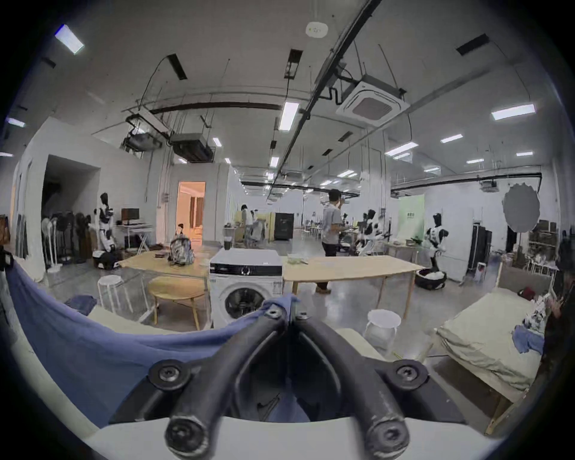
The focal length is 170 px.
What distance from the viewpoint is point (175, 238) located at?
55.00 inches

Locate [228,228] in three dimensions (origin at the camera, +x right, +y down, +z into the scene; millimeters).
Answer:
(-2078, -49, 5760)

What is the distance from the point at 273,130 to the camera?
7.007 m

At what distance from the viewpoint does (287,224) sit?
26.513 feet

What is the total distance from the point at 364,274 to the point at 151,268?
195.5 centimetres

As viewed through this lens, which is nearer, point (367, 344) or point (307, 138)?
point (367, 344)

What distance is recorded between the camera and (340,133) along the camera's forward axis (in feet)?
22.129

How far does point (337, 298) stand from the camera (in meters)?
2.667

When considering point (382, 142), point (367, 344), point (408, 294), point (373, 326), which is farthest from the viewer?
point (382, 142)

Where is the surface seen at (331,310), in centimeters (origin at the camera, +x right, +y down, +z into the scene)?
(64.2, 117.8, 227.7)

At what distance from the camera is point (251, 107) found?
320.6 cm

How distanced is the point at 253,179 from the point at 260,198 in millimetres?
1138

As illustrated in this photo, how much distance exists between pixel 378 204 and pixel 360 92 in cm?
483.2

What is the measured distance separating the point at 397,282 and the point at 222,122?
325.45 inches

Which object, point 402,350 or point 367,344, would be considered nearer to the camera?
point 367,344

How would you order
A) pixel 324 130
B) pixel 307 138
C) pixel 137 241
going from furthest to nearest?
pixel 307 138, pixel 324 130, pixel 137 241

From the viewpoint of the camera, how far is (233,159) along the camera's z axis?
8.215m

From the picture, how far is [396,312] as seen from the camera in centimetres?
199.5

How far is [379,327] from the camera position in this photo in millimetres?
1088

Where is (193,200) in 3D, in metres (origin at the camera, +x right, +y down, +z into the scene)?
(-3.813, -1.205, 6.142)

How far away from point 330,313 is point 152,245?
5.545m

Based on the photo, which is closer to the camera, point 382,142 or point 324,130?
point 382,142

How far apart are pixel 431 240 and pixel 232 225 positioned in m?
6.064
